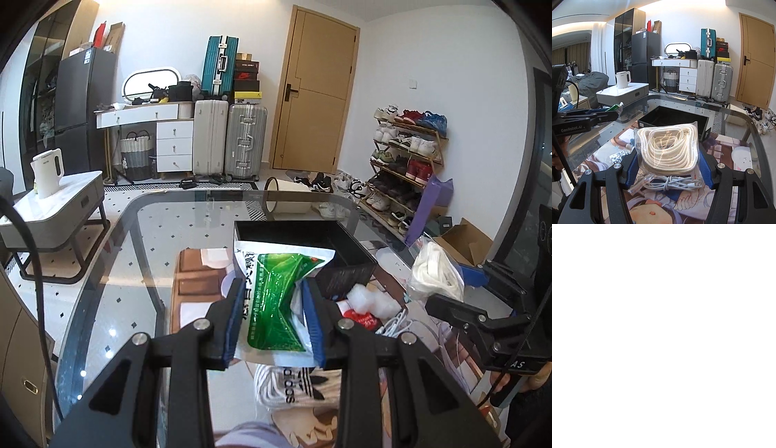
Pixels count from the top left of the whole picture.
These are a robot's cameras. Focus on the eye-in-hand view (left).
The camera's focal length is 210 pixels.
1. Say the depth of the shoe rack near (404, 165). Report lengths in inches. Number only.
58
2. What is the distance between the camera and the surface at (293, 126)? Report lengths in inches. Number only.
90
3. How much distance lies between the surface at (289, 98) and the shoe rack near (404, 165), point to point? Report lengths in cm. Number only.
146
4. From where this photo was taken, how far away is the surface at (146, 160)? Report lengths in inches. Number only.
65
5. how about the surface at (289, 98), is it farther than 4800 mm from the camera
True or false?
false
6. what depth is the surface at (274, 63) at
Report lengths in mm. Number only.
1805
